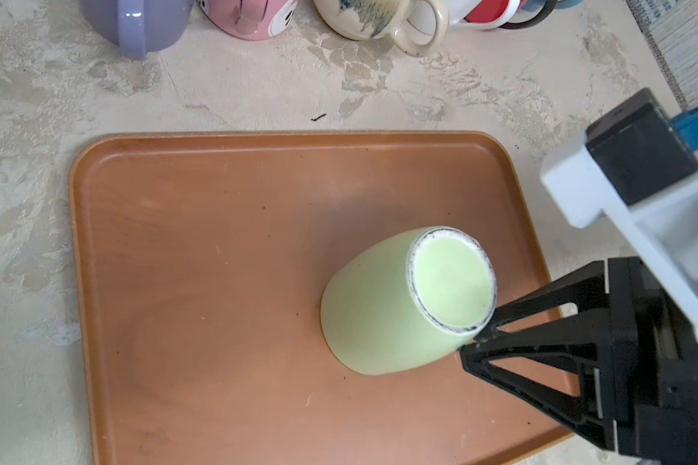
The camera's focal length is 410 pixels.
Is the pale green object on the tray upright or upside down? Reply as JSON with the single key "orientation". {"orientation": "upside down"}
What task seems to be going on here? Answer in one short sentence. A robot gripper seems to be placing or picking up a cup on a tray.
How long does the pale green mug at [394, 304] measure from end to end? Use a full sentence. At full length, the pale green mug at [394, 304] measures close to 11.9 cm.
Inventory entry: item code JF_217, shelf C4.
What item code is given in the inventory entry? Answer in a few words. JF_217
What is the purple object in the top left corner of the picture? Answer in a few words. A purple mug
